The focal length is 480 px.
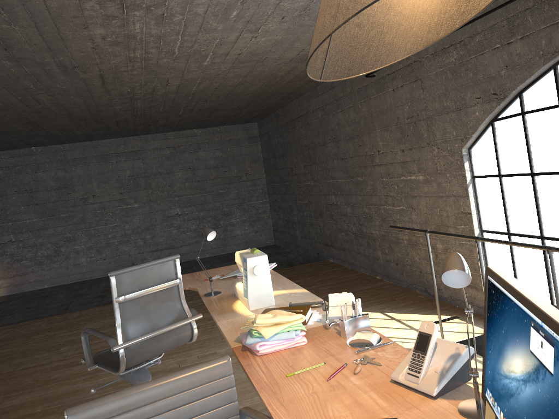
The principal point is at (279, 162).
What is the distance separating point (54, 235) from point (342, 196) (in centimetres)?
571

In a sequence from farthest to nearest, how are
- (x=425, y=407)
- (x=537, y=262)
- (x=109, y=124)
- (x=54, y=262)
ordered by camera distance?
(x=537, y=262), (x=54, y=262), (x=109, y=124), (x=425, y=407)

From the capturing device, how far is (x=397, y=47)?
116 cm

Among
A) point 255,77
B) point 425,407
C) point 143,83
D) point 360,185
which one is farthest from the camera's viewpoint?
point 360,185

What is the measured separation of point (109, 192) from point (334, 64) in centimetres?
886

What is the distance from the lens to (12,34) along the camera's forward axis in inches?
120

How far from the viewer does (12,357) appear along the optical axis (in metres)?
4.70

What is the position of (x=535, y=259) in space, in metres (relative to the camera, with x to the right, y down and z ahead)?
(10.00, 3.78, 18.83)

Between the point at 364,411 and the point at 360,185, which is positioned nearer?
the point at 364,411

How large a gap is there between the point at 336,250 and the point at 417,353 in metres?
5.49

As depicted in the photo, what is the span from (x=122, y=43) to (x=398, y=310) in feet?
10.8

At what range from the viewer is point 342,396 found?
4.60ft

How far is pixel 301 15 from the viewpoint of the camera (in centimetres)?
349

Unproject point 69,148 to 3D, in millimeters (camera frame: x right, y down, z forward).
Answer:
(-3982, -276, 9118)

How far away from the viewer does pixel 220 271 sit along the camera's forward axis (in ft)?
11.8

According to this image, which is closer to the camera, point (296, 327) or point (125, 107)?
point (296, 327)

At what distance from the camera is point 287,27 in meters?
3.74

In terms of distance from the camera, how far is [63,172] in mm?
9068

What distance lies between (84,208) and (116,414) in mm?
8433

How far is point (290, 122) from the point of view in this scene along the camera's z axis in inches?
316

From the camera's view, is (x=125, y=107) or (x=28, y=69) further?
(x=125, y=107)

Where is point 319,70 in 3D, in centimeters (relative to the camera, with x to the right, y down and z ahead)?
(9, -21, 109)

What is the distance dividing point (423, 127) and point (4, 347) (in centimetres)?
482
